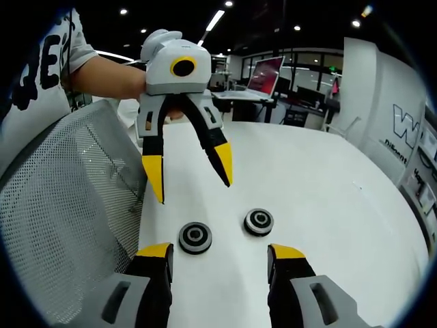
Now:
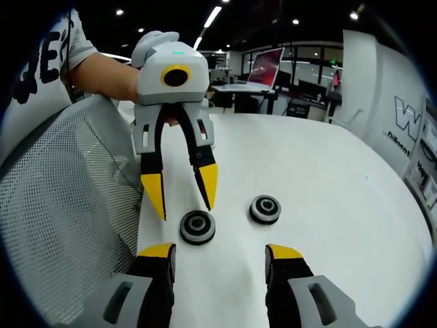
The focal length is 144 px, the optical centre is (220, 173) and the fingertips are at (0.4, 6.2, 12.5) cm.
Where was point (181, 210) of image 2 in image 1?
[179, 221]
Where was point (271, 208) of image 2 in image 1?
[264, 221]
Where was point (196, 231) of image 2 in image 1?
[194, 242]
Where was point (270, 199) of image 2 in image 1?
[264, 212]
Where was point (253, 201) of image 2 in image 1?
[248, 213]
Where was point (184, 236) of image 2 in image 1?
[182, 245]
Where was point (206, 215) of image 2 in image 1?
[203, 227]
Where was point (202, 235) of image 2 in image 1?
[199, 245]
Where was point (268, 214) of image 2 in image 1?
[261, 227]
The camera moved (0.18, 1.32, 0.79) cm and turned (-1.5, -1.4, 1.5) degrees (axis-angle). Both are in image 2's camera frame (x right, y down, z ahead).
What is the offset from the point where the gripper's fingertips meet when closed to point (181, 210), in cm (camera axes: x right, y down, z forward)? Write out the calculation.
Same point in image 1: (179, 221)
Lens distortion: small
Corrected for the turn = (179, 221) rotated by (1.5, 1.4, -1.5) degrees = (184, 218)
Disparity in y = 218 - 210 = 8 px, too small to triangulate
Estimated depth ≈ 19.3 cm
Right of the camera ≈ -5.5 cm
Down from the camera ≈ 5.2 cm
From the fingertips = (right, down, depth) - fingertips = (-5.5, 5.2, 19.3) - (0.4, 6.2, 12.5) = (-5.9, -1.0, 6.8) cm
If I closed now, would that point be between the fingertips? no
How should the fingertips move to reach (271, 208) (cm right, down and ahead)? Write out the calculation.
Same point in image 1: (264, 221)
Lens distortion: small
Corrected for the turn = (264, 221) rotated by (1.5, 1.4, -1.5) degrees = (269, 216)
Disparity in y = 216 - 208 = 8 px, too small to triangulate
Estimated depth ≈ 17.5 cm
Right of the camera ≈ 6.6 cm
Down from the camera ≈ 4.5 cm
From the fingertips = (right, down, depth) - fingertips = (6.6, 4.5, 17.5) - (0.4, 6.2, 12.5) = (6.2, -1.7, 5.0) cm
If I closed now, would that point be between the fingertips? no
